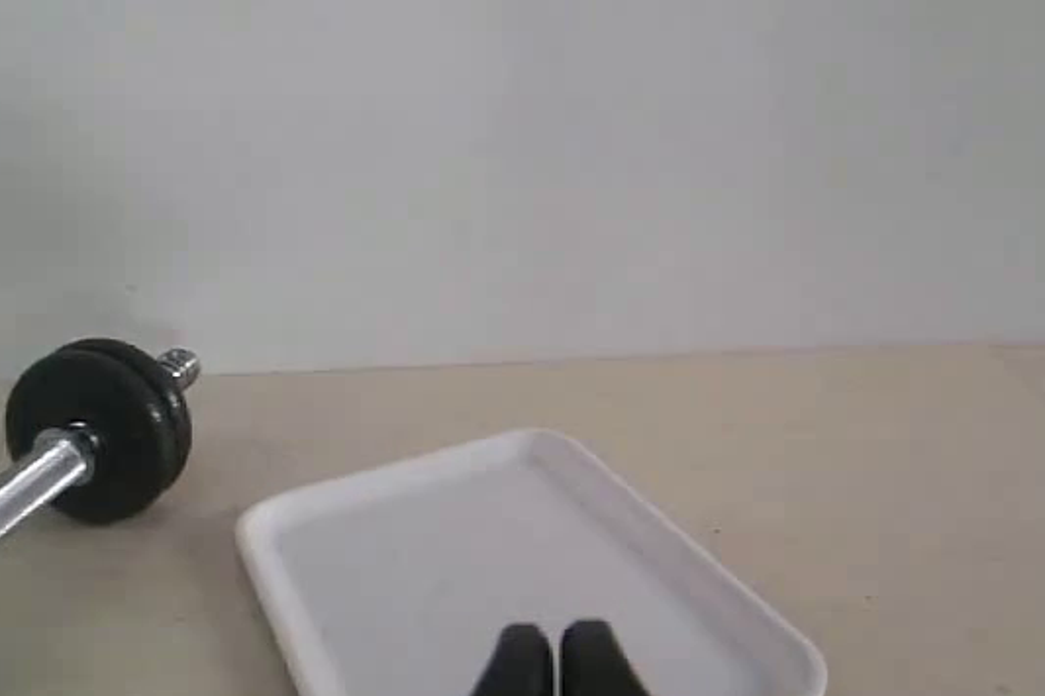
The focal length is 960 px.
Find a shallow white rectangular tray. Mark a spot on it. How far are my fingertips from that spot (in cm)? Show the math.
Where the fingertips would meet: pixel (556, 685), depth ~ 12.0 cm
Shallow white rectangular tray: pixel (310, 589), depth ~ 46.9 cm
Forward = object depth - fingertip depth = 46.9 - 12.0 = 34.9 cm
Right of the fingertips ~ -12.1 cm
Down from the fingertips ~ 4.6 cm
Straight-line distance = sqrt(forward**2 + right**2 + down**2) = sqrt(34.9**2 + (-12.1)**2 + 4.6**2) = 37.2 cm
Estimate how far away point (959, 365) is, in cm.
70.3
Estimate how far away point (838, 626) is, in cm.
44.6
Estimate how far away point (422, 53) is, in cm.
58.7
